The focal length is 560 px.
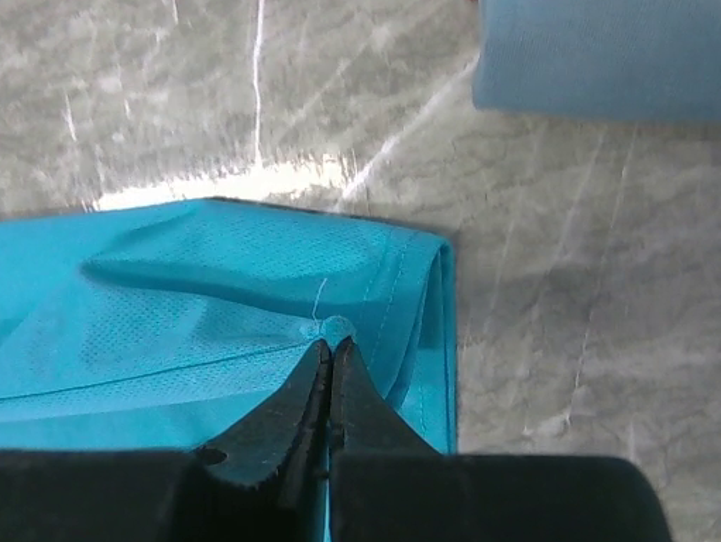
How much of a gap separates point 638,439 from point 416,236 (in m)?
0.104

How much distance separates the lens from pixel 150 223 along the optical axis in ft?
0.669

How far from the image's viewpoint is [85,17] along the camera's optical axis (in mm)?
199

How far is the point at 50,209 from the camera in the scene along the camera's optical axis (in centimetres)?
21.6

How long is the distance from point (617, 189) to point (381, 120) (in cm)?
7.8

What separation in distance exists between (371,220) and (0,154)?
0.150 meters

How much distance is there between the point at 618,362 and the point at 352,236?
99mm

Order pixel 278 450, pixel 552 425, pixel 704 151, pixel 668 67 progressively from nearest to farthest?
pixel 278 450
pixel 668 67
pixel 704 151
pixel 552 425

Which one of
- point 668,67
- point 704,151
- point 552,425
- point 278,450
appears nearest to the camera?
point 278,450

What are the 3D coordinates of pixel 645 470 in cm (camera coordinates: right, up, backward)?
(9.9, -6.9, -19.0)

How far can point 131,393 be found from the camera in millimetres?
195

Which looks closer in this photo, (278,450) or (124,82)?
(278,450)

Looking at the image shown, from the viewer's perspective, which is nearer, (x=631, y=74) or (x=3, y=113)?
(x=631, y=74)

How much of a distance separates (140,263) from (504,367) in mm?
136

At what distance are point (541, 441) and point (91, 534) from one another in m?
0.188

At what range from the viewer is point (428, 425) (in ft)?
0.649

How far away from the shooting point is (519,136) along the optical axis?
178mm

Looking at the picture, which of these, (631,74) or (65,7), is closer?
(631,74)

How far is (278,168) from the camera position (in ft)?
0.641

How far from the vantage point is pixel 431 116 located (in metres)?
0.182

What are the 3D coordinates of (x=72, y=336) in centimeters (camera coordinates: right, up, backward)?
(-10.6, -2.4, -20.2)

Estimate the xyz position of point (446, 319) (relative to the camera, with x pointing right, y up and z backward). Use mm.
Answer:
(29, -17, -190)

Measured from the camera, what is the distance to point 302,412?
0.094m
